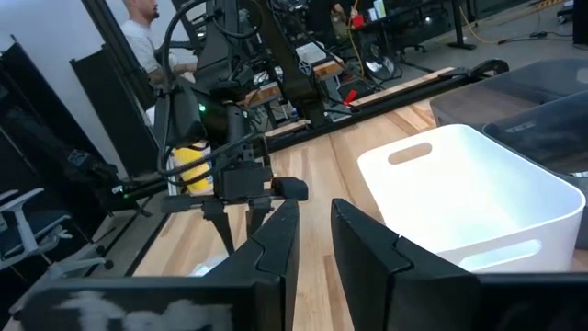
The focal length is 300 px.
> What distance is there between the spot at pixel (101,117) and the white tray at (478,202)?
309.5 cm
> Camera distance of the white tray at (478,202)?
34.7 cm
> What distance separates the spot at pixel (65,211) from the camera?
221.4 cm
